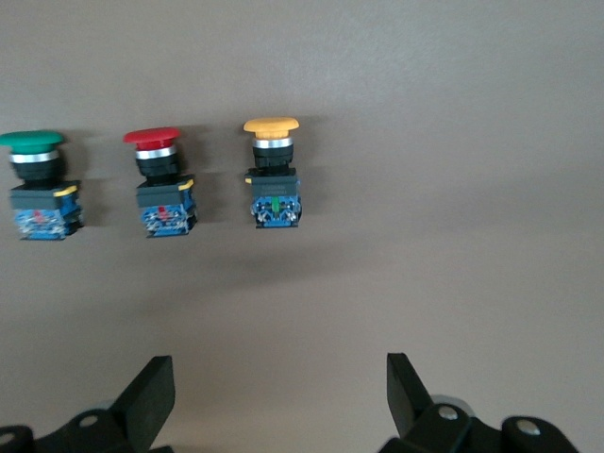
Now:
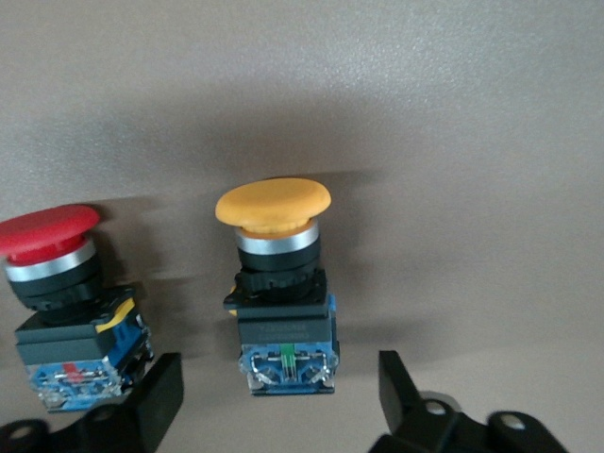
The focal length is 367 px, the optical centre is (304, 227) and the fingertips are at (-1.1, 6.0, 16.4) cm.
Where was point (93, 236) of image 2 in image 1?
[175, 144]
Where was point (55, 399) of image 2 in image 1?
[150, 228]
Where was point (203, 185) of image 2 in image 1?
[232, 120]
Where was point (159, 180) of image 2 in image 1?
[210, 116]
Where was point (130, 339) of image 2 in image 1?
[189, 202]
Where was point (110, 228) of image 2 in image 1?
[183, 142]
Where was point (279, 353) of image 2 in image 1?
[271, 203]
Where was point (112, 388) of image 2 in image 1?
[183, 222]
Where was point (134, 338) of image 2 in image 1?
[191, 203]
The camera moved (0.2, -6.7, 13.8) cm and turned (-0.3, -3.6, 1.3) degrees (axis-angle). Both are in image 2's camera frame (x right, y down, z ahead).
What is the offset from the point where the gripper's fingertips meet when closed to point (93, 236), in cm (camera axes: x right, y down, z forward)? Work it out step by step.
Same point in image 1: (175, 144)
Lens distortion: small
Corrected for the turn = (175, 144) rotated by (0.3, 3.6, -1.3) degrees = (198, 146)
Parallax in x = 198 - 93 = 105 px
Pixels from centre = 198 - 304 = -106 px
Depth = (focal length × move right - pixels from centre × move ahead) / parallax = (367 × 0.2 - (-106) × 13.8) / 105 = (73.4 - (-1462.8)) / 105 = 1536.2 / 105 = 14.6 cm
Right of the camera = (x - centre x) × depth / focal length = (93 - 304) × 14.6 / 367 = -8.4 cm
Down from the camera = (y - centre y) × depth / focal length = (236 - 227) × 14.6 / 367 = 0.4 cm
Offset = (right, down, depth) - fingertips = (-8.4, 0.4, 14.6) - (-1.1, 6.0, 16.4) = (-7.3, -5.6, -1.8) cm
Between the fingers? no
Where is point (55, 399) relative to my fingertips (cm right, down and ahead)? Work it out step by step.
Same point in image 1: (150, 228)
Lens distortion: small
Corrected for the turn = (150, 228) rotated by (0.3, 3.6, -1.3) degrees = (176, 229)
Parallax in y = 229 - 399 = -170 px
Pixels from centre = 229 - 227 = 2 px
Depth = (focal length × move down - pixels from centre × move ahead) / parallax = (367 × (-6.7) - 2 × 13.8) / (-170) = (-2458.9 - 27.6) / (-170) = -2486.5 / (-170) = 14.6 cm
Right of the camera = (x - centre x) × depth / focal length = (55 - 304) × 14.6 / 367 = -9.9 cm
Down from the camera = (y - centre y) × depth / focal length = (399 - 227) × 14.6 / 367 = 6.8 cm
Offset = (right, down, depth) - fingertips = (-9.9, 6.8, 14.6) - (-1.1, 6.0, 16.4) = (-8.8, 0.8, -1.8) cm
Between the fingers? no
